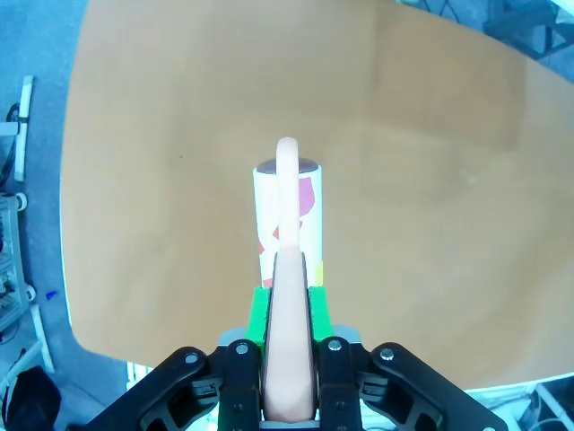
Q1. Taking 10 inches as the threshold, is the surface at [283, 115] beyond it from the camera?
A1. Yes.

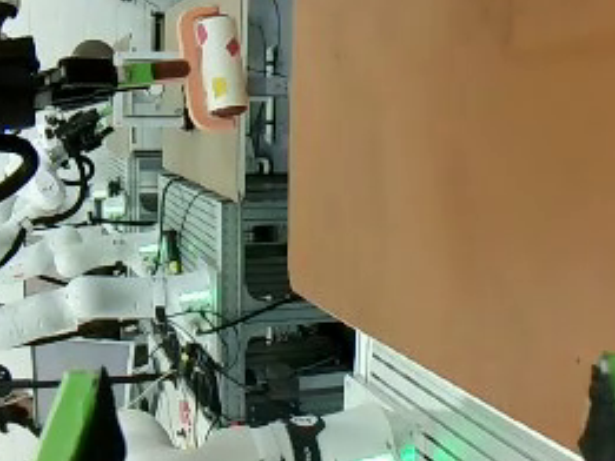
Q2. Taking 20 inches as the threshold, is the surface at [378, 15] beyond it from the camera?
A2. Yes.

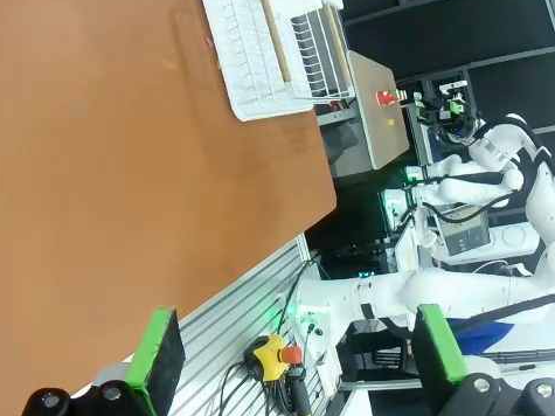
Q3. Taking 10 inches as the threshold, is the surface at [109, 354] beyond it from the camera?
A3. Yes.

